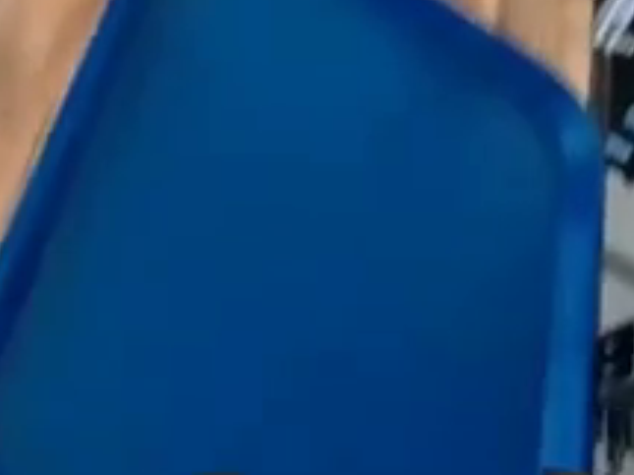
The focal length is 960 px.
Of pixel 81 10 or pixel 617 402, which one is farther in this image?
pixel 617 402

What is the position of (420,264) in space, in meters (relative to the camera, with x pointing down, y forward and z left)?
(0.018, 0.600, -0.064)

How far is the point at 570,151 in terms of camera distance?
717mm

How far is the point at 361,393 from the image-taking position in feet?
1.744

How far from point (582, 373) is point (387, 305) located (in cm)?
14.1

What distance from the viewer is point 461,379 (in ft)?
1.884

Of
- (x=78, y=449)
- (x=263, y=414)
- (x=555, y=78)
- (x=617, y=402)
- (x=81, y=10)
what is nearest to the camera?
(x=78, y=449)

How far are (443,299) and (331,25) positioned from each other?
20.0 centimetres

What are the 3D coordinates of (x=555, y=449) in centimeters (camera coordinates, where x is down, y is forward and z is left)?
(13.2, 57.9, -14.8)

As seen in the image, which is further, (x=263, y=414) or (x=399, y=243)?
(x=399, y=243)

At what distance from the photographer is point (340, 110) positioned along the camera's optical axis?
624 mm

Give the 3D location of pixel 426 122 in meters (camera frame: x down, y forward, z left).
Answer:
(-0.076, 0.661, -0.074)

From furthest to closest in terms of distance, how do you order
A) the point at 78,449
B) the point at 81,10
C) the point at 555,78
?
the point at 555,78 > the point at 81,10 > the point at 78,449

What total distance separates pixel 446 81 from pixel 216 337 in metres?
0.289

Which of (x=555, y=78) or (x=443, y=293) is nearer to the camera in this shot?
(x=443, y=293)

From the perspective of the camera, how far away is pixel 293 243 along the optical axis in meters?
0.555

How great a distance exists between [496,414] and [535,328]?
7.7 cm

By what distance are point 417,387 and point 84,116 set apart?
9.40 inches

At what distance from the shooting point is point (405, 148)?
0.639m

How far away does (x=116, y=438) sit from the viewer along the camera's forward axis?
44.4cm

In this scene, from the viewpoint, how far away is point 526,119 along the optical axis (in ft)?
2.363

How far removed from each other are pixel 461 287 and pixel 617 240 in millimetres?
1837

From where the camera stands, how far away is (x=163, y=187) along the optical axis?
1.722ft
